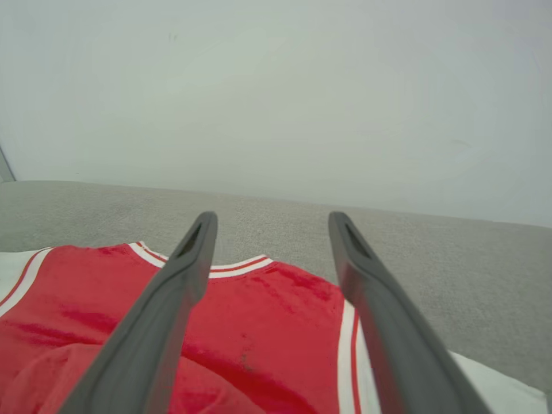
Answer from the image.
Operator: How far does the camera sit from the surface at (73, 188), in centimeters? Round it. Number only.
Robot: 49
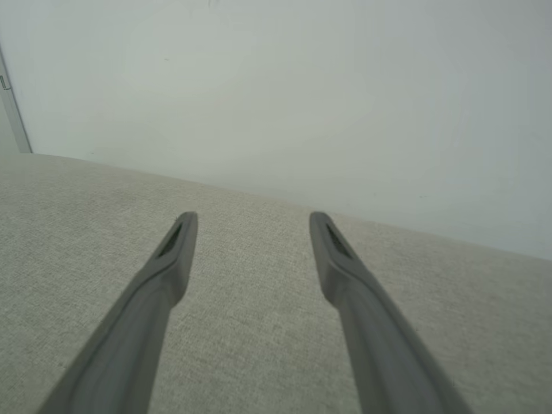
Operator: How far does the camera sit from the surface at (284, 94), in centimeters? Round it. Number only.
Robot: 48
